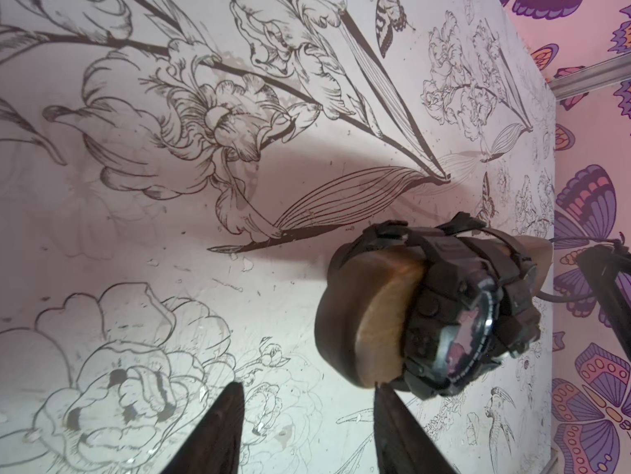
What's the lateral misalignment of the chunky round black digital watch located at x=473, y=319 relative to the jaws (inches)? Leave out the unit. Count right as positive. 2.6
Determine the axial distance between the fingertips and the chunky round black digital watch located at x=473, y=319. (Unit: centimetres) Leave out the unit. 2.3
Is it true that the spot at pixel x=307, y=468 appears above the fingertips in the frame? no
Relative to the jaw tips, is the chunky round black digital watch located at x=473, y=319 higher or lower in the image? higher
